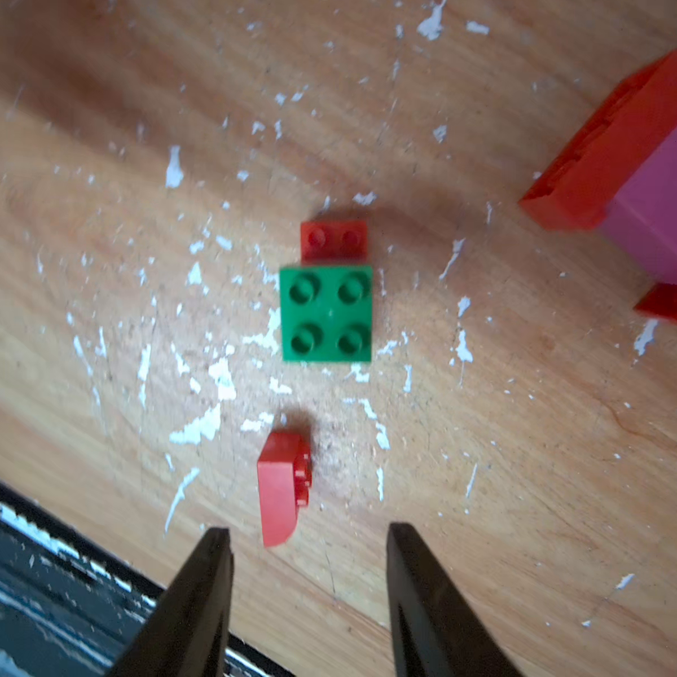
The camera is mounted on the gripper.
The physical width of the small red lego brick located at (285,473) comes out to 0.03 meters.
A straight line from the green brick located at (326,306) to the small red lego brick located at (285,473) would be 0.10 meters long.
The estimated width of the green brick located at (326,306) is 0.03 meters.
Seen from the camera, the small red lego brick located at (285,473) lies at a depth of 0.20 meters.
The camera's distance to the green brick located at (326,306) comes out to 0.13 meters.
